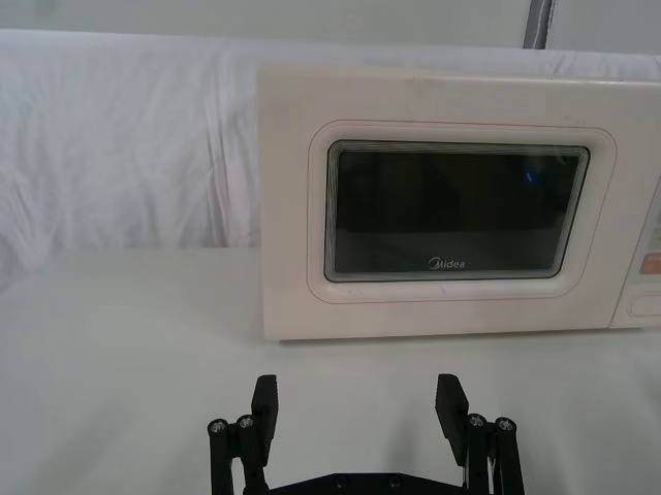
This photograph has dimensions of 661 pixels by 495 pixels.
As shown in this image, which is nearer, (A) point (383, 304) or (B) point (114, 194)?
(A) point (383, 304)

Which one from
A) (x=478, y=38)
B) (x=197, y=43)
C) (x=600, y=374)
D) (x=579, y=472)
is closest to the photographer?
(x=579, y=472)

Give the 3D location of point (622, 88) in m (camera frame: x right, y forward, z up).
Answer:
(0.228, 0.321, 0.128)

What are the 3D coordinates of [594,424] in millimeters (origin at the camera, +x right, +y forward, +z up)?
(201, 312, -135)

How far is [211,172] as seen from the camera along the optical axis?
0.650 meters

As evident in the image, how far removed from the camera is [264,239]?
33.4 centimetres

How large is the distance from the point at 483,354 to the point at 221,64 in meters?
0.523

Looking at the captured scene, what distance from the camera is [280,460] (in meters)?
0.279

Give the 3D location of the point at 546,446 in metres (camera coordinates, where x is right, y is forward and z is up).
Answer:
(0.154, 0.292, -0.142)

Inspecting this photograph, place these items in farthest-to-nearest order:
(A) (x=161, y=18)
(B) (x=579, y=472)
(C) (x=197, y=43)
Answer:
1. (A) (x=161, y=18)
2. (C) (x=197, y=43)
3. (B) (x=579, y=472)

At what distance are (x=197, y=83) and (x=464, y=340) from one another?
0.509 meters

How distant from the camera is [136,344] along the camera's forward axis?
1.292ft

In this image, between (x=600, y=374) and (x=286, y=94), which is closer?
(x=286, y=94)

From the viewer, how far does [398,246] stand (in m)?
0.359

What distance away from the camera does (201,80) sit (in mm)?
599

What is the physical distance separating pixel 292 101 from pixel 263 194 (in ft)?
0.239

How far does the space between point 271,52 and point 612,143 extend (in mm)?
466

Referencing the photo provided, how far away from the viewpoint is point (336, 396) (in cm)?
33.4

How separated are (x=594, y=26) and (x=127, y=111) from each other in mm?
908

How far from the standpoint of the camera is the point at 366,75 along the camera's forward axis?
0.295 m

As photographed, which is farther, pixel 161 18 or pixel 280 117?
pixel 161 18

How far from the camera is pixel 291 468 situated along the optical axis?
27.3cm

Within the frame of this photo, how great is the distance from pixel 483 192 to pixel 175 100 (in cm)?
47.7
